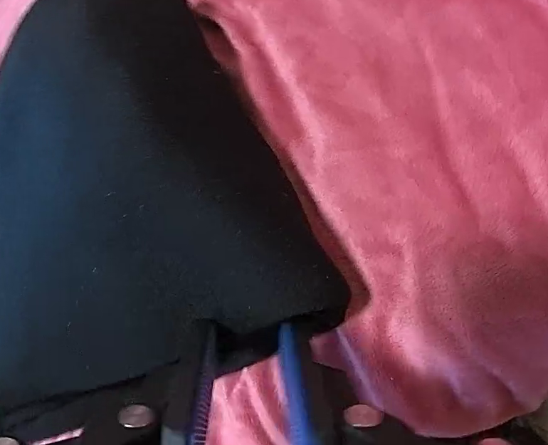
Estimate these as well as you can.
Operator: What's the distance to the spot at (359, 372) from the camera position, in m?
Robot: 0.128 m
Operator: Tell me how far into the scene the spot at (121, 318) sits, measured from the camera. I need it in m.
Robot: 0.142 m
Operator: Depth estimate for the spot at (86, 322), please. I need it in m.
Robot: 0.152 m
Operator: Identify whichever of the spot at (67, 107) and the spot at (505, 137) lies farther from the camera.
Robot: the spot at (67, 107)
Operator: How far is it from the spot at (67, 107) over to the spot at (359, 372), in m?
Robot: 0.143 m
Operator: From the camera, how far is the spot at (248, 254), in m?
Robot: 0.124 m
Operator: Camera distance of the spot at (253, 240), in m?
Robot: 0.126 m
